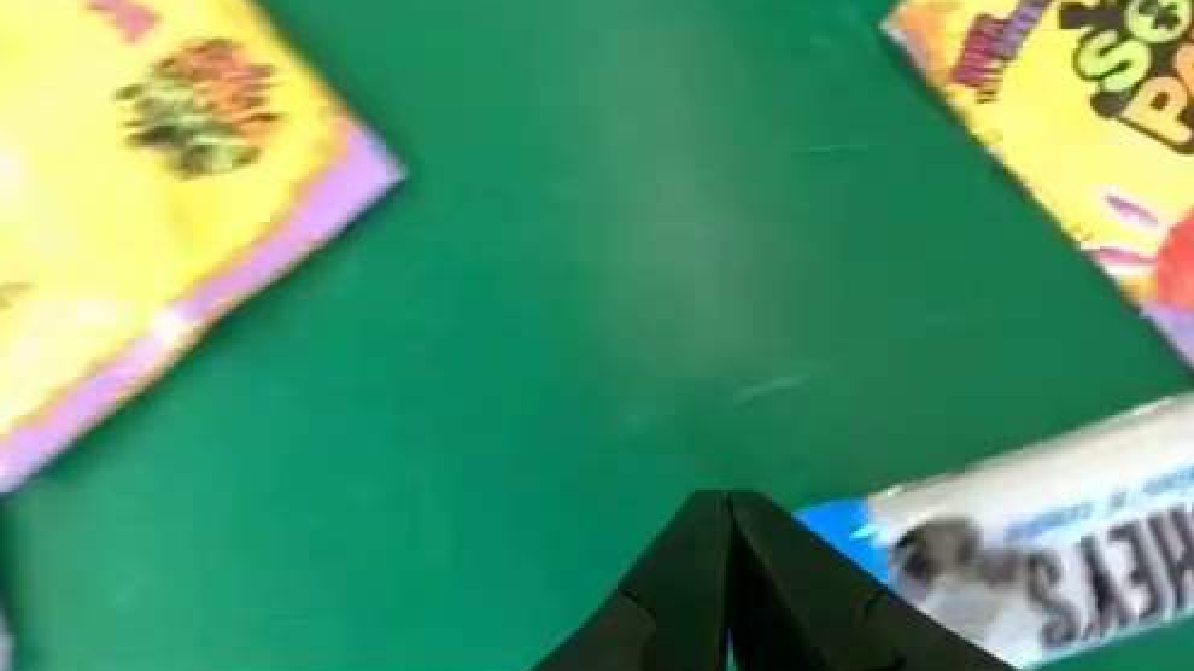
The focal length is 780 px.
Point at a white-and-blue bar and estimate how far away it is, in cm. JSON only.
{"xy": [1139, 532], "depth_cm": 12.0}
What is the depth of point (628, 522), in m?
0.12
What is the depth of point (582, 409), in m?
0.13
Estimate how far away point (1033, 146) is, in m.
0.13
